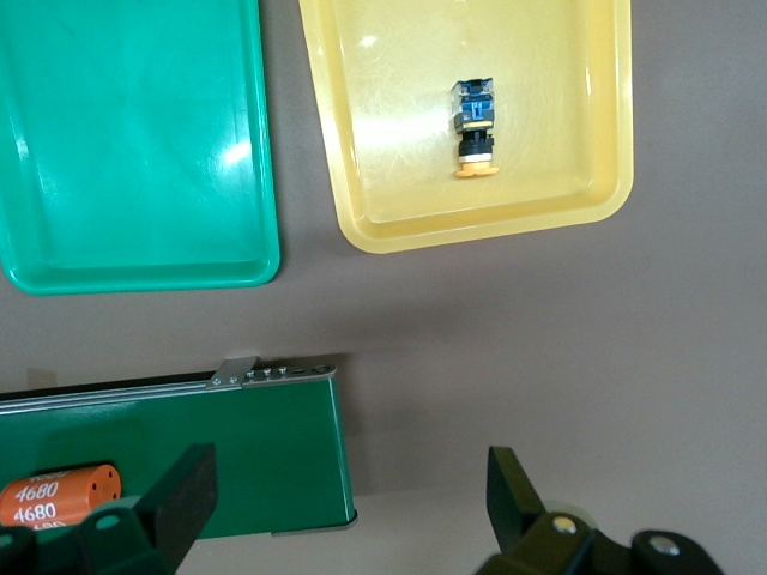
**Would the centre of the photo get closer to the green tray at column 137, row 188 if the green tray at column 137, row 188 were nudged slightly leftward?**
no

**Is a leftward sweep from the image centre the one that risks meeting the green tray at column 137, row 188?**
yes

